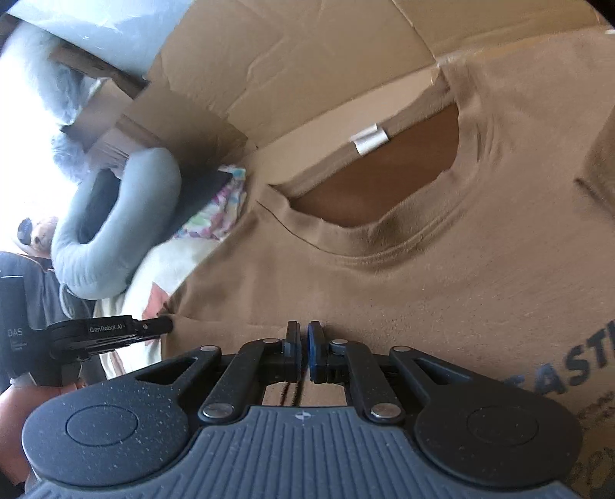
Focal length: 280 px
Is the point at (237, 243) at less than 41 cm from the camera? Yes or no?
Yes.
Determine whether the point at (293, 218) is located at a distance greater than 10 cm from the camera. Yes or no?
Yes.
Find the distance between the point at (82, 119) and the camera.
I'd say 33.4 cm.
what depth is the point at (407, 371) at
7.2 cm.
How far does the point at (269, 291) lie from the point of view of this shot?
That's 21.3 cm.
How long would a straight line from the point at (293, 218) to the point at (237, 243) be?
My estimate is 7.3 cm.
